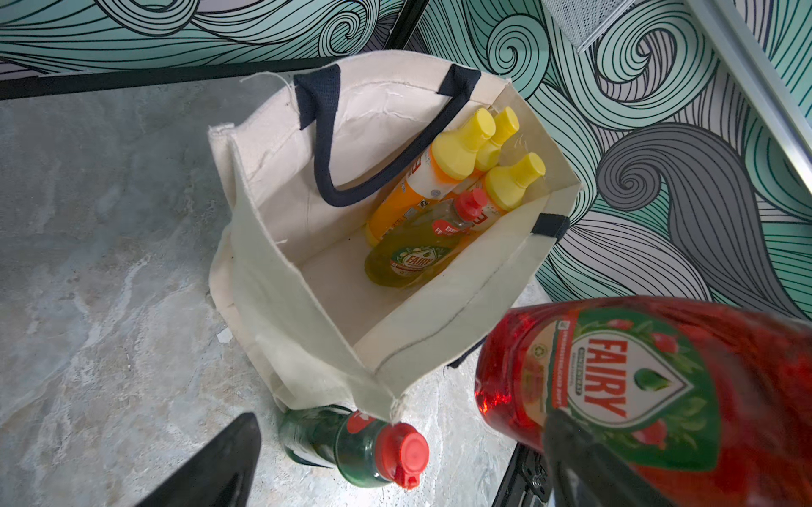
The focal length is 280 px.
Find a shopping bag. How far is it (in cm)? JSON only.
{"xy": [339, 339], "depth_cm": 13.8}
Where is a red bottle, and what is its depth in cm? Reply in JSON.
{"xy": [683, 381], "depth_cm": 12.6}
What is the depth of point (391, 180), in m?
0.363
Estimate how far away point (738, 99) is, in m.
0.419
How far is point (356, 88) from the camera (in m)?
0.213
